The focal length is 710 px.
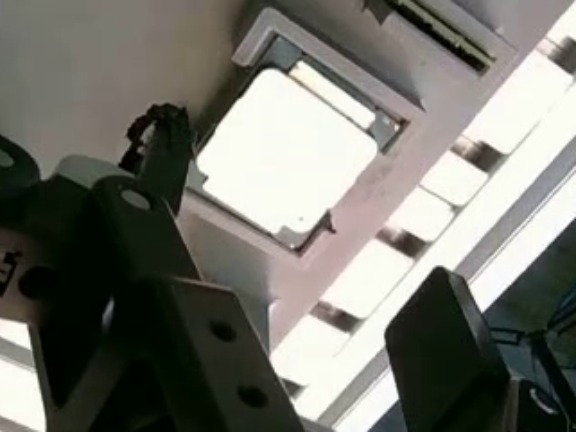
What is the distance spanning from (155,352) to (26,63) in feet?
0.494

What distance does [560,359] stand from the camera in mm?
1326

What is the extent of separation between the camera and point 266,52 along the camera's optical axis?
20.1 centimetres

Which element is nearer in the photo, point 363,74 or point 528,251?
point 363,74

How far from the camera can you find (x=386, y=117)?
8.35 inches

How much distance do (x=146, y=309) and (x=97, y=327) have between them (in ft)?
0.045

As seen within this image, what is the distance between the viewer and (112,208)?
10.9 centimetres

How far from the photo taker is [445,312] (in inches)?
5.78

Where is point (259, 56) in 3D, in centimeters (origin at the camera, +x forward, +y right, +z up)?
(20.2, -0.8, 4.4)

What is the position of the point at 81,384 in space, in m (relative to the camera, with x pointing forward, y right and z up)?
(0.101, -0.030, -0.025)

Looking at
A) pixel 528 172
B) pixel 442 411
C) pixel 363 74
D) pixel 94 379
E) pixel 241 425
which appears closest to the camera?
pixel 241 425

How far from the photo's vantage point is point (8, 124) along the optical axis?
220 millimetres

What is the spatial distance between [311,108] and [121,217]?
0.107m

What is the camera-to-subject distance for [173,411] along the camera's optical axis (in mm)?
82

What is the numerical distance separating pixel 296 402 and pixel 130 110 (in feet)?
0.462

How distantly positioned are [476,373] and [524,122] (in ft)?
0.424

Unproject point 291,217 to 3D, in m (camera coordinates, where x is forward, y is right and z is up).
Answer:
(0.223, 0.001, -0.001)

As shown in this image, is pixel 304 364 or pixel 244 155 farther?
pixel 304 364

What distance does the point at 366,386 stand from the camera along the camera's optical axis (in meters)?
0.289

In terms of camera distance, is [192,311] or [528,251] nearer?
[192,311]

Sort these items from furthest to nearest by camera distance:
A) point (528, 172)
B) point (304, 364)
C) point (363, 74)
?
1. point (304, 364)
2. point (528, 172)
3. point (363, 74)

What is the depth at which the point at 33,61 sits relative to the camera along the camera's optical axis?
21.1 centimetres
